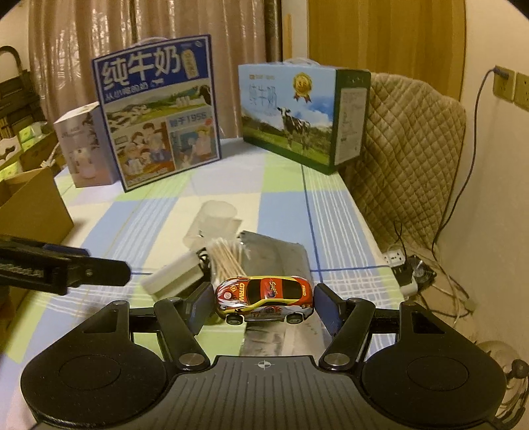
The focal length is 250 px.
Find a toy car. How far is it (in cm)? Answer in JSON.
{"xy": [254, 297], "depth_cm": 13.1}
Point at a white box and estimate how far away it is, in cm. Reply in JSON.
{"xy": [79, 129], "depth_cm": 38.5}
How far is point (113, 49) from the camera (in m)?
1.02
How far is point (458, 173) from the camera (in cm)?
60.0
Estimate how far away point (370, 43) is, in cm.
45.6
